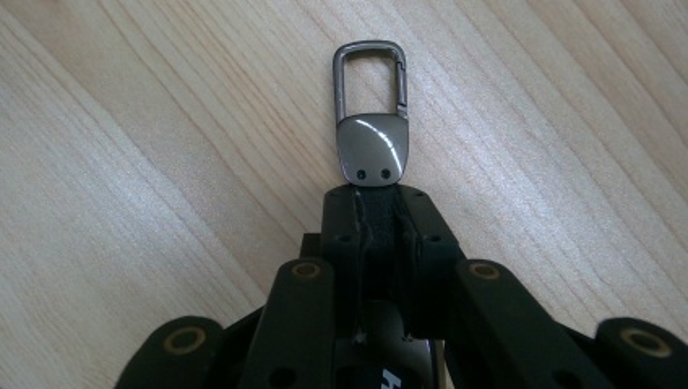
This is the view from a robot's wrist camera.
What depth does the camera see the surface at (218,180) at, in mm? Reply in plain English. It's about 111 mm away.
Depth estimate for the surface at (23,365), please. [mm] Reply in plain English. Maybe 116 mm.
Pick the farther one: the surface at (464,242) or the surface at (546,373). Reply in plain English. It's the surface at (464,242).
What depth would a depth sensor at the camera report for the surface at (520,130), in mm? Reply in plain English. It's 109 mm away.
